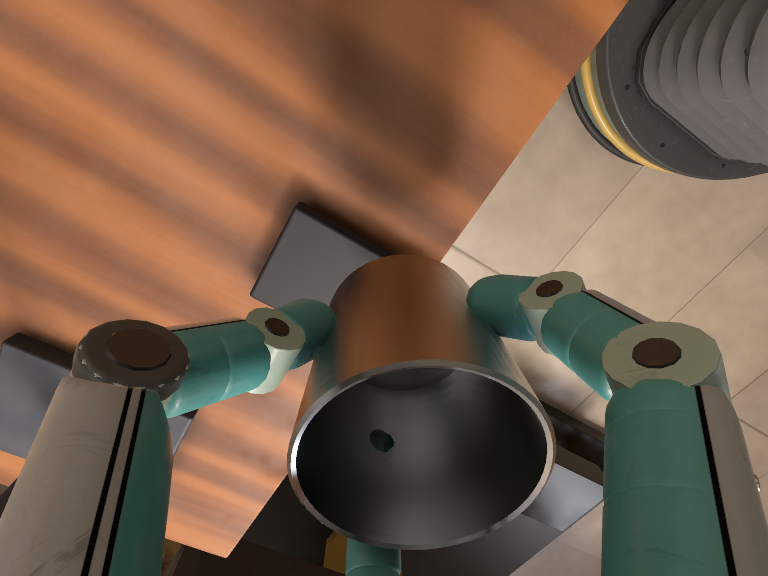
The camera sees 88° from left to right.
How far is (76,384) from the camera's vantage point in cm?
6.4

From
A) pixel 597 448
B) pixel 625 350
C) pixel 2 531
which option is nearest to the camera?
pixel 2 531

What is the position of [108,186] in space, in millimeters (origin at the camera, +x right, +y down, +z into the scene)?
(-135, -50, 194)

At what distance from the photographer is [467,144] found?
18.7 cm

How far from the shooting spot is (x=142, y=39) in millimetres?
168

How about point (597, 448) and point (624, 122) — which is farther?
point (597, 448)

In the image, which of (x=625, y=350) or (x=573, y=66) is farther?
(x=573, y=66)

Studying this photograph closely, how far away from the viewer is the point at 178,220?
0.663 feet

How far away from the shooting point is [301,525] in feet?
4.784

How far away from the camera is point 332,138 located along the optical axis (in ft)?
0.608

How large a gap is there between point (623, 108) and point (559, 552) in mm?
1716

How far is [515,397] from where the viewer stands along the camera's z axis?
0.392 ft

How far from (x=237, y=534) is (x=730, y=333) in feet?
4.700

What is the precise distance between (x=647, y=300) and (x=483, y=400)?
1215mm

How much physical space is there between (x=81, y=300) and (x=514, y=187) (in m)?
0.947

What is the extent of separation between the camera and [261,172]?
192 mm

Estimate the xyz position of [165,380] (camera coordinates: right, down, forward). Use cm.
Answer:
(-3.9, 1.6, 7.0)

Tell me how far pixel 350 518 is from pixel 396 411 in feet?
0.164

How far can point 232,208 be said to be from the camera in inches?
7.85

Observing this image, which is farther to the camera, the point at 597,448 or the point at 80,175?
the point at 597,448

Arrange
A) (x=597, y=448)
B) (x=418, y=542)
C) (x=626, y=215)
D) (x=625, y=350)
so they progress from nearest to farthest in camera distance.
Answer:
1. (x=625, y=350)
2. (x=418, y=542)
3. (x=626, y=215)
4. (x=597, y=448)

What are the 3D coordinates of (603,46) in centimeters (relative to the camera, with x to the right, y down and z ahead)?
(35.9, -39.5, 65.0)

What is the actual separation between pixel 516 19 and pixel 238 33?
0.116m
